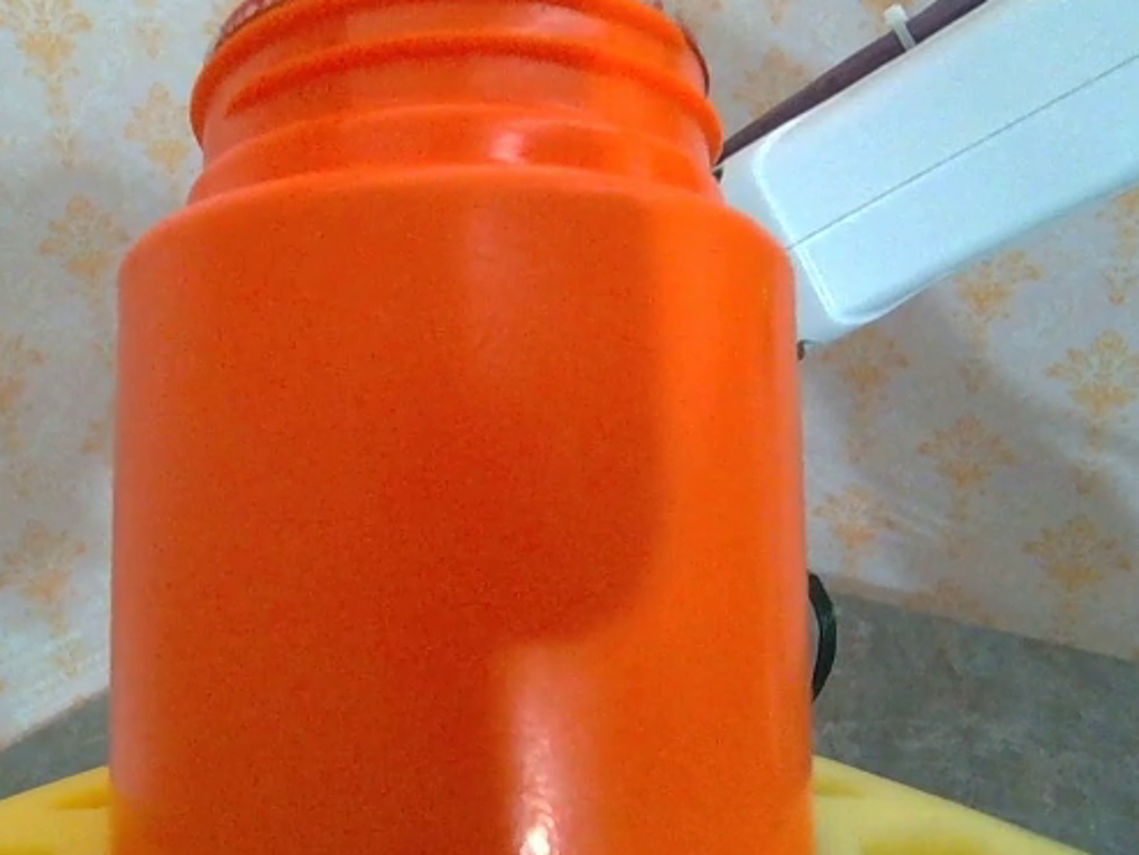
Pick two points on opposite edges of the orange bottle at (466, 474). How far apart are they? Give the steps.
Real size ≈ 4.7 cm
Opposite edges: (116, 474), (802, 474)
Size in the image = 802 - 116 = 686 px
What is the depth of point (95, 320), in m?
0.569
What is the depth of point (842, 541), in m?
0.697
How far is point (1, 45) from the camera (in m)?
0.499
